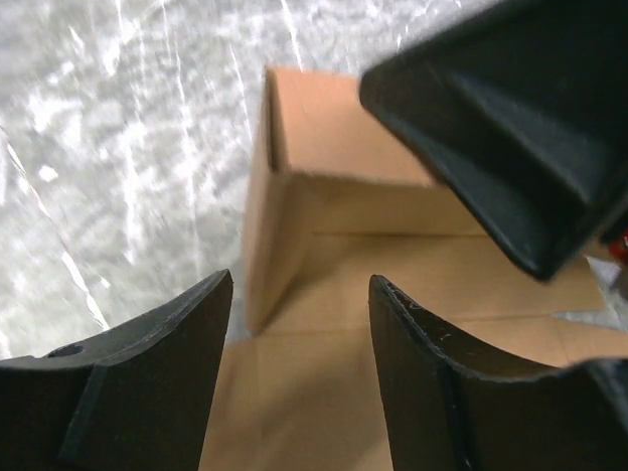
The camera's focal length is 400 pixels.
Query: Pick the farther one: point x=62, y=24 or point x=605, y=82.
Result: point x=62, y=24
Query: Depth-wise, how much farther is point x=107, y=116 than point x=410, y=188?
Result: approx. 8.9cm
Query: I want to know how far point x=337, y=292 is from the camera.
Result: approx. 19.8cm
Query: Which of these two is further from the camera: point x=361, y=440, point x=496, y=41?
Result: point x=361, y=440
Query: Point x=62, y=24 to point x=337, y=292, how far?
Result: approx. 21.2cm
